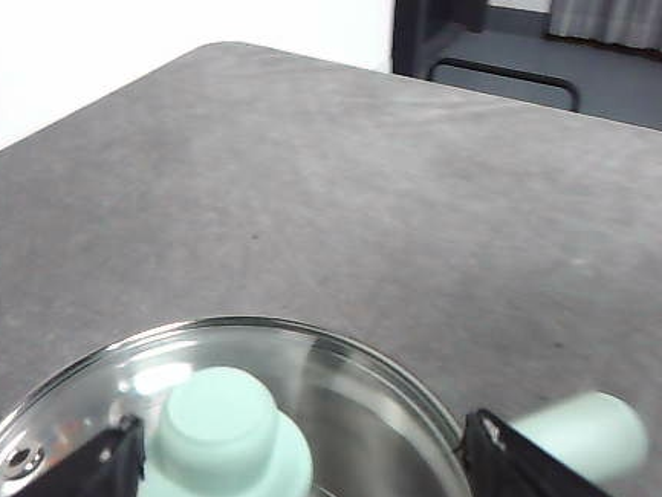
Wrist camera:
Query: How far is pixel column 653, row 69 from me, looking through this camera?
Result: 286.3 centimeters
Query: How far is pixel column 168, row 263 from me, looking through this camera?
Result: 52.9 centimeters
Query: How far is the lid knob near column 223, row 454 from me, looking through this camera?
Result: 17.1 centimeters
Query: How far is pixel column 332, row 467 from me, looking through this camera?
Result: 26.4 centimeters
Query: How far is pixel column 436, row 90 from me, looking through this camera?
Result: 79.7 centimeters
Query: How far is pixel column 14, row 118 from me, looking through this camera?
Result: 66.5 centimeters
